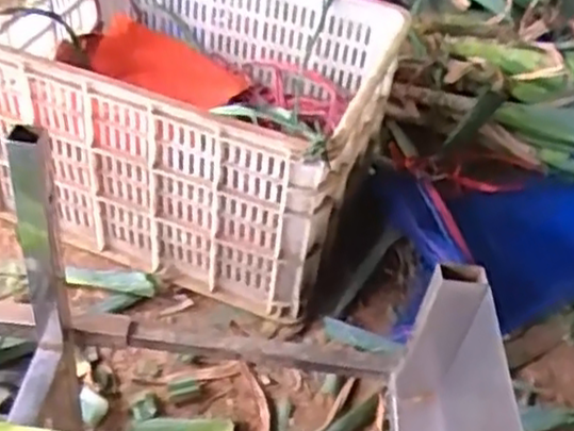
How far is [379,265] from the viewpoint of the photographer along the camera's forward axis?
1.010 metres

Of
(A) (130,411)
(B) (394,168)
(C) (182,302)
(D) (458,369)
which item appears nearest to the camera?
(D) (458,369)

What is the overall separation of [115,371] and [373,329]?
12.97 inches

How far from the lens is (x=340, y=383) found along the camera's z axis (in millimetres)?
910

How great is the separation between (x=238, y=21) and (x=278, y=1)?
0.078 m

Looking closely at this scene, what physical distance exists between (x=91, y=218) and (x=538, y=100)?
0.709 metres

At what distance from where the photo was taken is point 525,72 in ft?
3.873

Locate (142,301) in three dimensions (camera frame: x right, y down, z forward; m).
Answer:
(-0.191, 0.113, 1.004)

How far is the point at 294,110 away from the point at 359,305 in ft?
0.954

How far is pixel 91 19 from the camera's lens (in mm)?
1172

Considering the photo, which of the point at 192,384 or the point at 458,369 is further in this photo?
the point at 192,384

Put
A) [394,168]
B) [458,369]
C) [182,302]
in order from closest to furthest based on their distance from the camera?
[458,369], [182,302], [394,168]

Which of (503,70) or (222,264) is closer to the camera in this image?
(222,264)

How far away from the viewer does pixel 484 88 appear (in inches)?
46.91

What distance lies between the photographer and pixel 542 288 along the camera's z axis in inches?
40.37

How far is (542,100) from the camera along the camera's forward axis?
119.4 centimetres

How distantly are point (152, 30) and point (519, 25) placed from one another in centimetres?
63.2

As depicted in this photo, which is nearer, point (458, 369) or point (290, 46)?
point (458, 369)

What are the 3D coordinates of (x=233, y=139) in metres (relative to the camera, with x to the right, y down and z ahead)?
(-0.057, -0.081, 0.812)

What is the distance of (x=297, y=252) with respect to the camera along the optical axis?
2.923 ft

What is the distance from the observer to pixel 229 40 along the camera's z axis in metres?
1.099

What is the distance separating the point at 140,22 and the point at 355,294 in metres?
0.488

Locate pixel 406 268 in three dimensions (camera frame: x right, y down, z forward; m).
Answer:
(0.163, 0.073, 1.039)
